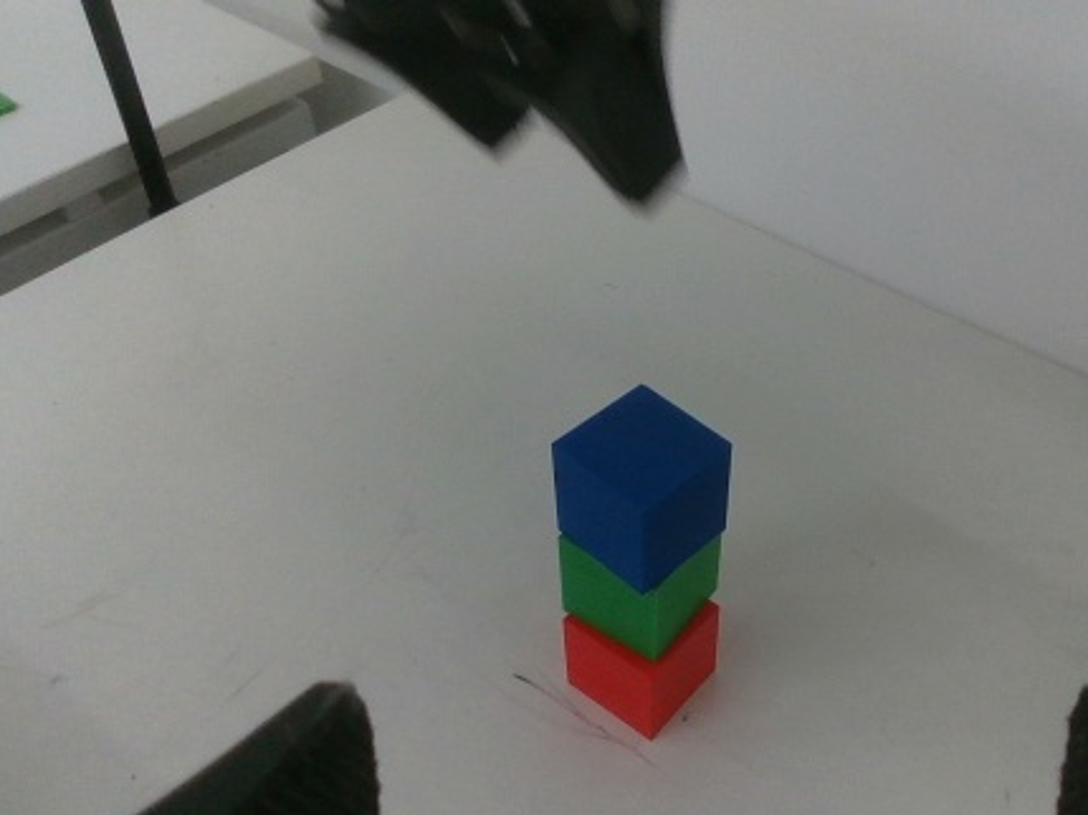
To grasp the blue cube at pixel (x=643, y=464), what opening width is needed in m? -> About 0.070 m.
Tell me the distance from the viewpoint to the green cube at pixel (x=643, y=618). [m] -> About 0.457 m.
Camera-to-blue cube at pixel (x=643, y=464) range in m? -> About 0.424 m.
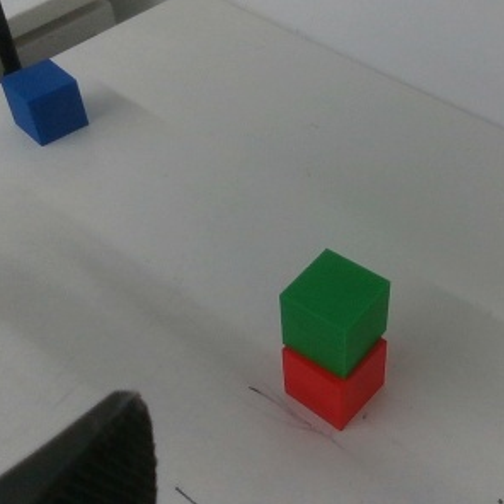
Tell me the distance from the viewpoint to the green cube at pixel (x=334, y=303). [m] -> About 0.451 m.
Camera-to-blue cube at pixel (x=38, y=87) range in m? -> About 0.702 m.
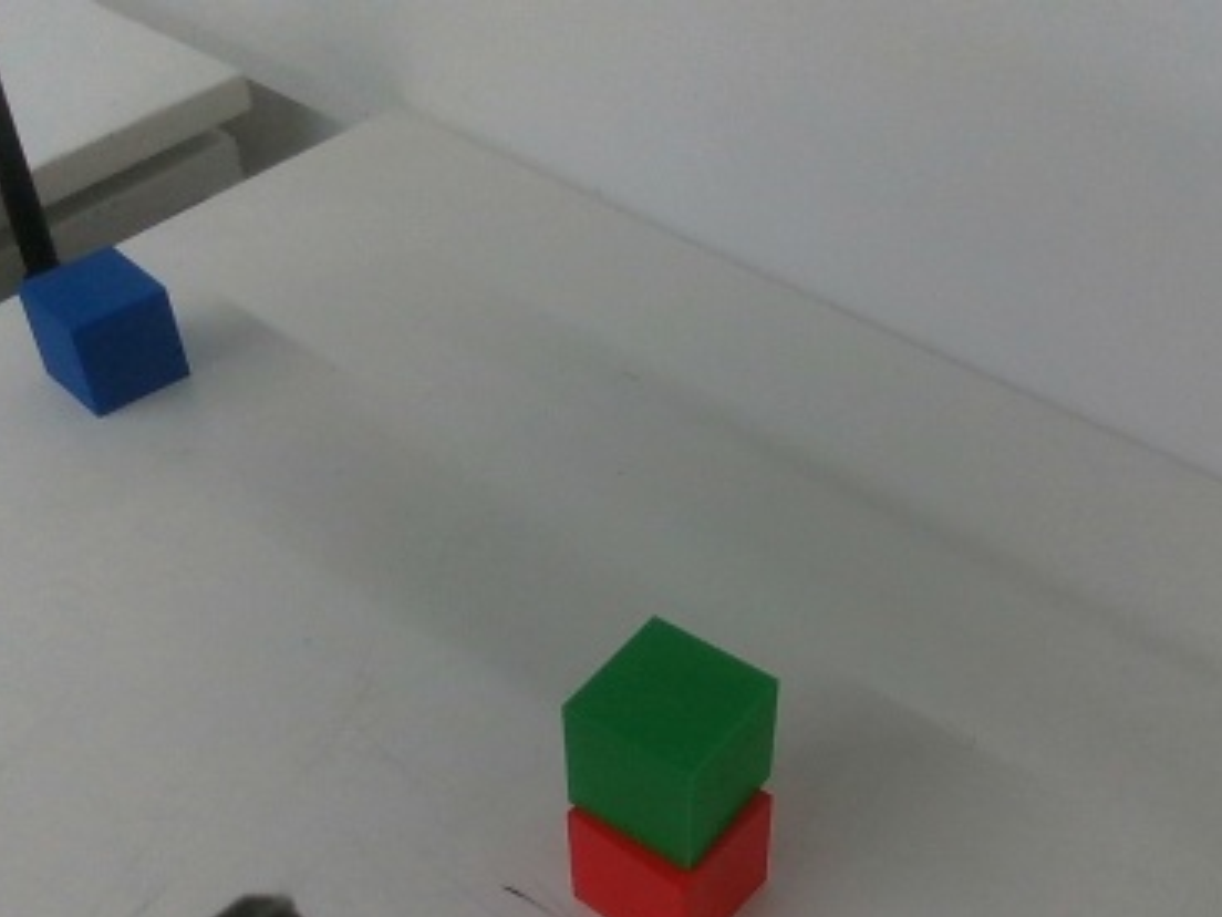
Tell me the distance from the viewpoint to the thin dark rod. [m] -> About 0.841 m.
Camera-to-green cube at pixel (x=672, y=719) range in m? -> About 0.453 m.
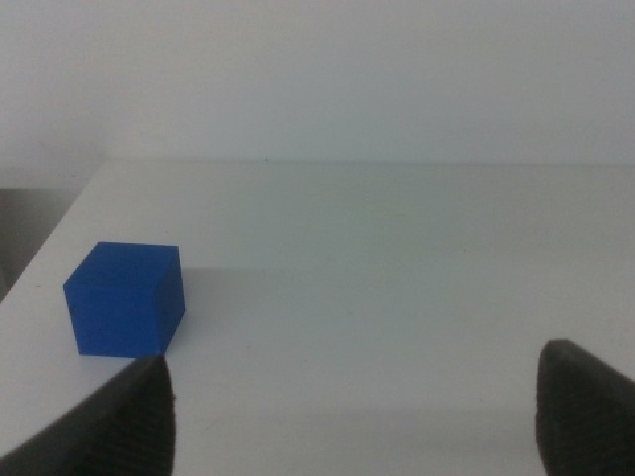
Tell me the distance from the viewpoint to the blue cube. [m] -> About 0.343 m.
